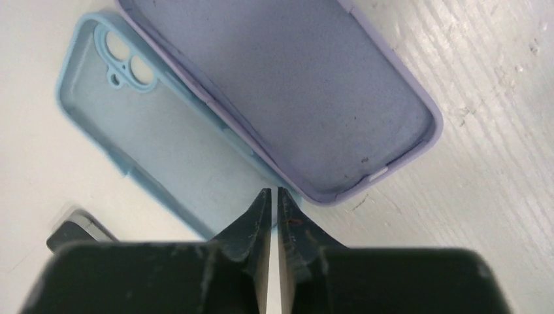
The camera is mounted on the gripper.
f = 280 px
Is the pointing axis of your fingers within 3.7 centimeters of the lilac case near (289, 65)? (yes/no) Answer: No.
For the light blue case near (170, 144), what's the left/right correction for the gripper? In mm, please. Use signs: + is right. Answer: -61
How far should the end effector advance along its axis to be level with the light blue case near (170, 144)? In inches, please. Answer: 1.2
